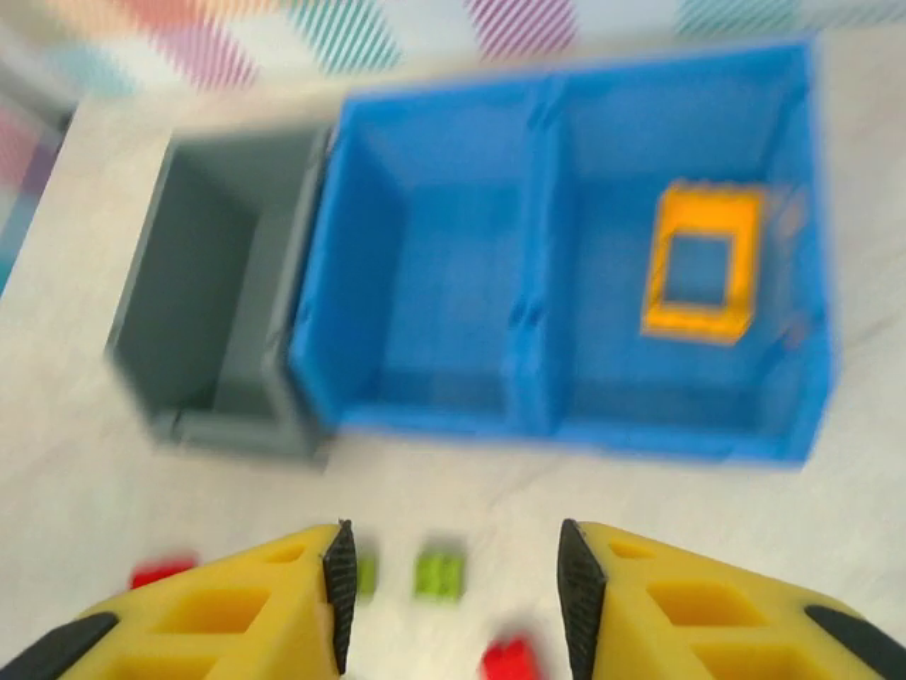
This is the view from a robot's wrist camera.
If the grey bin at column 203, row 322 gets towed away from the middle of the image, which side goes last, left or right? right
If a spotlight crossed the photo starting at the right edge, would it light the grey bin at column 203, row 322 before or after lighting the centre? after
